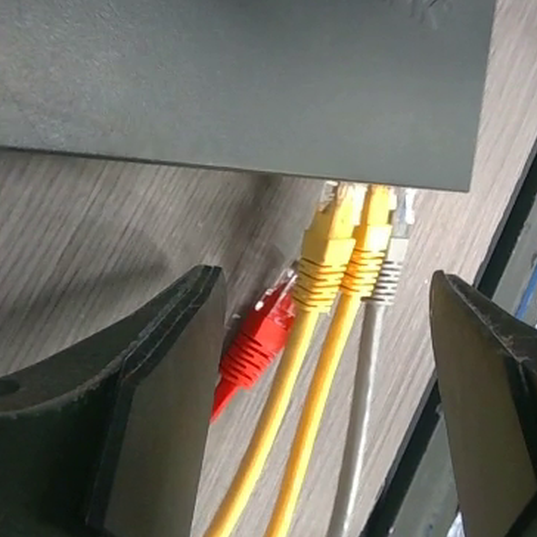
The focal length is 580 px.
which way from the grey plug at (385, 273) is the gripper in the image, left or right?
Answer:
Left
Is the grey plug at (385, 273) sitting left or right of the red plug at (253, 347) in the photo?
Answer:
Right
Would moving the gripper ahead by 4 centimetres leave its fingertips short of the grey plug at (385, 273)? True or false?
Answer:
False
